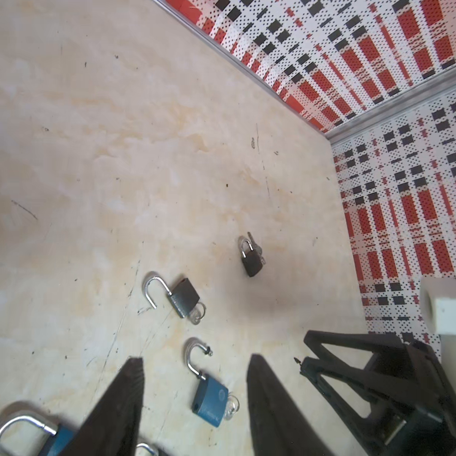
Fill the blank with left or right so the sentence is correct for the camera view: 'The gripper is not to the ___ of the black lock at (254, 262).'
Right
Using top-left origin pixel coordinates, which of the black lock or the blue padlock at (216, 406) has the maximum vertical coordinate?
The blue padlock
